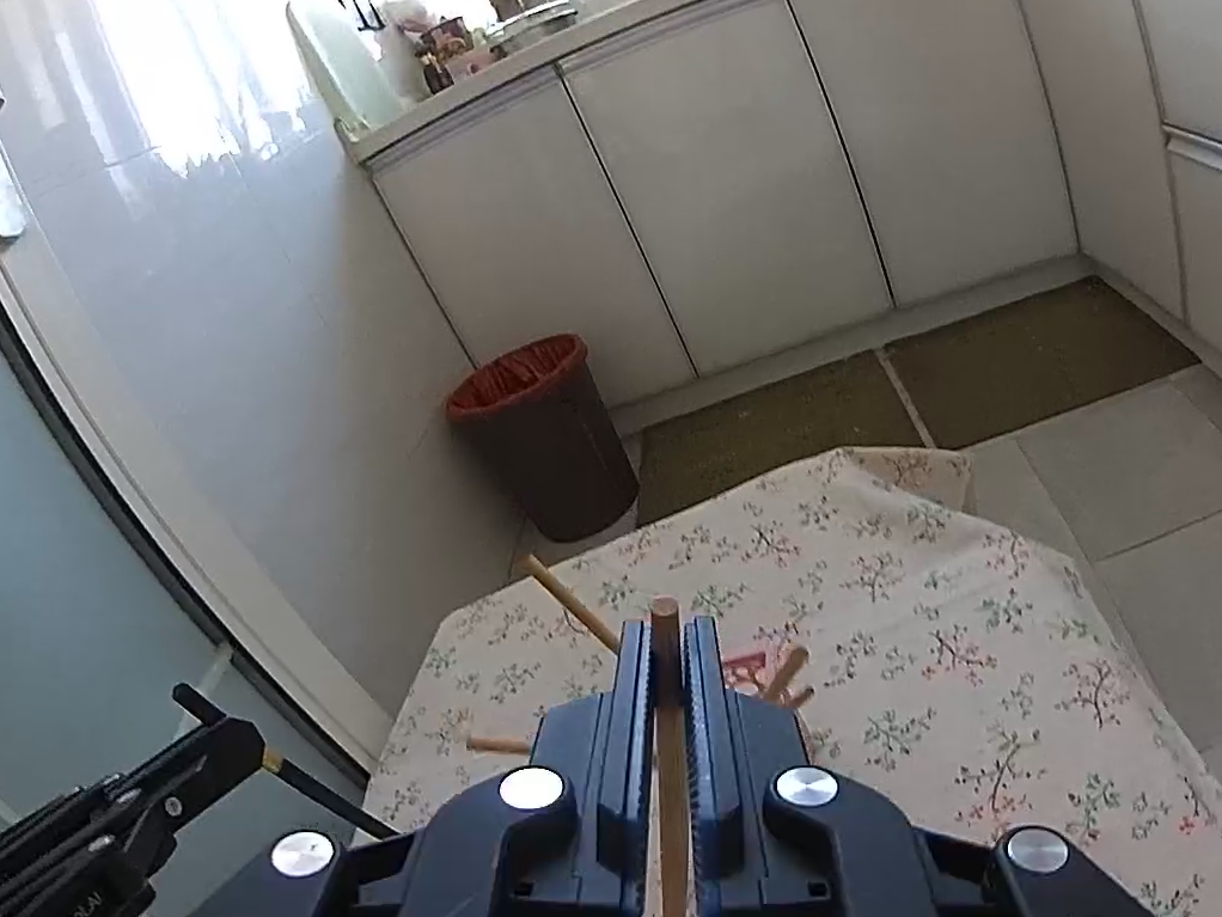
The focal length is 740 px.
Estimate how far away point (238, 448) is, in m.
0.753
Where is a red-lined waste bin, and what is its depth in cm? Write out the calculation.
Pixel: (532, 416)
Edges: (488, 466), (610, 419)
Span in the image = sqrt((610 - 488)**2 + (466 - 419)**2) = 131 px
True span ~ 22.2 cm
Depth = focal length * true span / span in the image = 740 * 22.2 / 131 = 125.4 cm
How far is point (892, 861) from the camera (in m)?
0.065
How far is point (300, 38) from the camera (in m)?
1.056
